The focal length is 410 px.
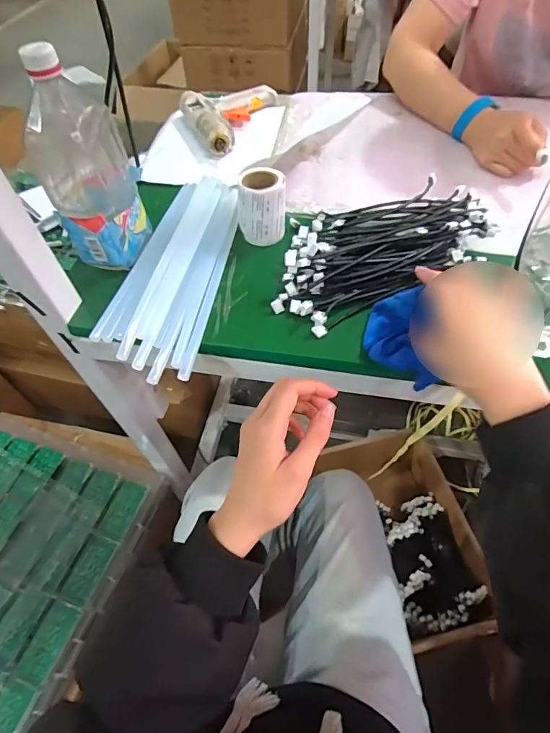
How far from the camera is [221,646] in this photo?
0.273 meters

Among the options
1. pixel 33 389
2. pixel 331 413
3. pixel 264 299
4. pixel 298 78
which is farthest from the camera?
pixel 298 78

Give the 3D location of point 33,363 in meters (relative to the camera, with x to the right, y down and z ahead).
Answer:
(-0.671, -0.007, 1.143)

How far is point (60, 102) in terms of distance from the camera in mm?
399

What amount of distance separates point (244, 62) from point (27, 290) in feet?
5.966

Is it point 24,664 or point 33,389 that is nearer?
point 24,664

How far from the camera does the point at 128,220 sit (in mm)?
485

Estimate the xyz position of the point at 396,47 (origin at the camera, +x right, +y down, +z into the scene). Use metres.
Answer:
(0.199, -0.521, 0.673)

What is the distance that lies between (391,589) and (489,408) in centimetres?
30.4

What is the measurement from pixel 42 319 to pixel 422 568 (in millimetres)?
864

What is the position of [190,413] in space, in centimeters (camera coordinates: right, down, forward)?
(-20.9, 11.6, 102.1)

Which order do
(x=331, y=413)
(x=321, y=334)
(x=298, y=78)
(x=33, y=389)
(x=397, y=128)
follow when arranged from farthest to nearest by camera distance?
1. (x=298, y=78)
2. (x=33, y=389)
3. (x=397, y=128)
4. (x=321, y=334)
5. (x=331, y=413)

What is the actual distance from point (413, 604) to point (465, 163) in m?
0.850

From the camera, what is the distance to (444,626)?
84.7 cm

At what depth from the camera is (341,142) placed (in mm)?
639

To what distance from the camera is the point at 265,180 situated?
1.653ft

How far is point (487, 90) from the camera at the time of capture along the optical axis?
0.712 m

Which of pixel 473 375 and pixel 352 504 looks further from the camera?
pixel 352 504

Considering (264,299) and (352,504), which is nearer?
(264,299)

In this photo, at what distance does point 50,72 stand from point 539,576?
56.9 centimetres

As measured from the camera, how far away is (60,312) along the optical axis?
18.12 inches

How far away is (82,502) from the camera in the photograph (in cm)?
83.3

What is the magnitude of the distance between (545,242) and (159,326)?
0.409 meters
